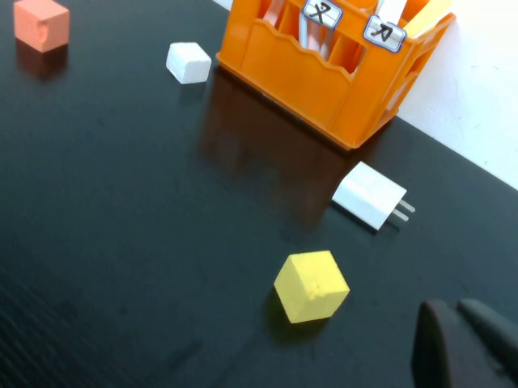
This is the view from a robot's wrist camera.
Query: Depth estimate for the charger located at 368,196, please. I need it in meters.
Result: 0.436 meters
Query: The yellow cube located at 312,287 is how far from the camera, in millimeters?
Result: 332 millimeters
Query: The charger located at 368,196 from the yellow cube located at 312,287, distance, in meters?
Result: 0.137 meters
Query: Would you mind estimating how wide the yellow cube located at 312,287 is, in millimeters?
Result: 49 millimeters
